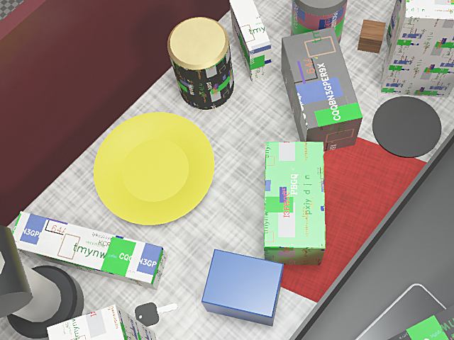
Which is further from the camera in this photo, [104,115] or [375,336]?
[104,115]

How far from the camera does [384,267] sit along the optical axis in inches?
28.23

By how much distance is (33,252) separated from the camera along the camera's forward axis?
0.71 metres

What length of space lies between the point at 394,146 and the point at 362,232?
12.0cm

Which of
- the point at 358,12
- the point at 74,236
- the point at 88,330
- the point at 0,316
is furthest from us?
the point at 358,12

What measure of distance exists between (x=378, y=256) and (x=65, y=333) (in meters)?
0.38

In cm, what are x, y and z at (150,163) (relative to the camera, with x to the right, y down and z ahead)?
(-9.8, -0.8, 78.8)

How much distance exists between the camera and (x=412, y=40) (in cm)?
69.1

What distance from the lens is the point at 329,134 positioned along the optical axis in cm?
73.4

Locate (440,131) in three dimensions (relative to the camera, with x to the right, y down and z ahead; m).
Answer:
(0.270, -0.049, 0.775)

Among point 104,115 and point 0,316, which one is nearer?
point 0,316

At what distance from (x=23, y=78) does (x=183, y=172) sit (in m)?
0.23

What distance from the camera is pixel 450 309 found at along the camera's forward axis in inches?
25.12

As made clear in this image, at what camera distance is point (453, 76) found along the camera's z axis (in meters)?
0.75

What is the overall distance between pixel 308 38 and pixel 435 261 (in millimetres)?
307

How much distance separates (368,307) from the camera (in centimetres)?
70.1

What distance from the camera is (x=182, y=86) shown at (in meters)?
0.78

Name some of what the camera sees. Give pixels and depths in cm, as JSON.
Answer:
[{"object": "box", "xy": [320, 89], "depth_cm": 72.6}, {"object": "cube", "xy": [371, 36], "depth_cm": 80.6}]
